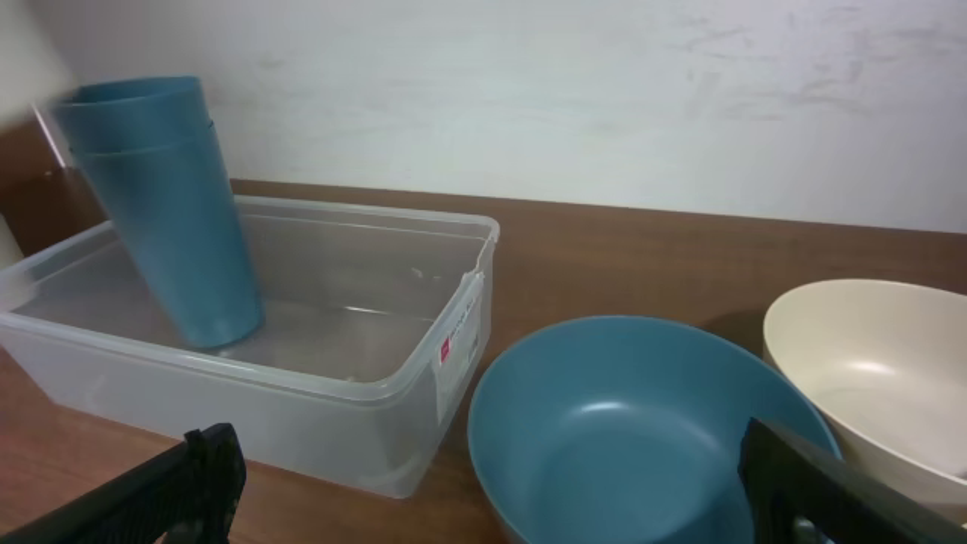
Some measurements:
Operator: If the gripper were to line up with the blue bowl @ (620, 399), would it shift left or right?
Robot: right
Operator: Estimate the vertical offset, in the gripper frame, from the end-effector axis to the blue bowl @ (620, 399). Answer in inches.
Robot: down: 5 in
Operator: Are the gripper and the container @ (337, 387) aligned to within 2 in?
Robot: no
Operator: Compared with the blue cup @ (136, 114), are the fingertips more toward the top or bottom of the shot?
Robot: bottom
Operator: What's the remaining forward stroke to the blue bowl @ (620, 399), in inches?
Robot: 7 in
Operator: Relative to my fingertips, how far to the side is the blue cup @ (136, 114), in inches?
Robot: left: 8 in
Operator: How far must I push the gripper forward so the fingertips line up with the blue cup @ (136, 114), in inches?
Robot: 9 in
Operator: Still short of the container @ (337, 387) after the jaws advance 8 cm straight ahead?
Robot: yes
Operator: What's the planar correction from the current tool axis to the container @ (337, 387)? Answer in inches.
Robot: left: 3 in, down: 3 in
